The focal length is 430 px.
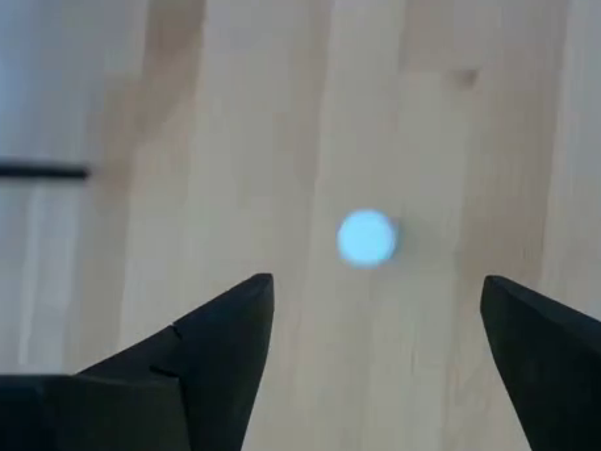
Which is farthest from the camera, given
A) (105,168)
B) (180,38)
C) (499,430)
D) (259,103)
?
(105,168)

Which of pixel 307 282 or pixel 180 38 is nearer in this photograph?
pixel 307 282

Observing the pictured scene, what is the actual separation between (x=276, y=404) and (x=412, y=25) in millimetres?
261

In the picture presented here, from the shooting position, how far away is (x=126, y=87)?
0.329 meters

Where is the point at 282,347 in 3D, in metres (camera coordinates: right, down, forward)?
(-0.012, 0.082, 0.286)

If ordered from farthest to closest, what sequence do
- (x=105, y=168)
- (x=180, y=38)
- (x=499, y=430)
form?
1. (x=105, y=168)
2. (x=180, y=38)
3. (x=499, y=430)

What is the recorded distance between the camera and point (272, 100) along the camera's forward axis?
29.0 cm

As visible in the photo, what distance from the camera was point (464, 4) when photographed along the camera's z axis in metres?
0.249

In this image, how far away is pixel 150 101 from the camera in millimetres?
322

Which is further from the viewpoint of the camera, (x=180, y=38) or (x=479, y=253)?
(x=180, y=38)

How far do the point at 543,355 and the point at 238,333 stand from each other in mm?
58

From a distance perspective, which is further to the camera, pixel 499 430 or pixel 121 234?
pixel 121 234

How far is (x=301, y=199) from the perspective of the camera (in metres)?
0.283

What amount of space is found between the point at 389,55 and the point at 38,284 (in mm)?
318

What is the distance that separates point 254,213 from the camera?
294 mm

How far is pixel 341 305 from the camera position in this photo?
273 millimetres

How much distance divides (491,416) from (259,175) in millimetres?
210

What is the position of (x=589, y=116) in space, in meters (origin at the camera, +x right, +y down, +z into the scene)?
(0.165, -0.062, 0.226)

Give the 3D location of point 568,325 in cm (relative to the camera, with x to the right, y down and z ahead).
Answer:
(4.7, 1.8, 7.1)

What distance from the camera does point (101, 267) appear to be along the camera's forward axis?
33.5 centimetres

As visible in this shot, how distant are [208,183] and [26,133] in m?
0.169

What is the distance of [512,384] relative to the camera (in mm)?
86

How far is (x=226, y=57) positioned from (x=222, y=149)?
64 mm
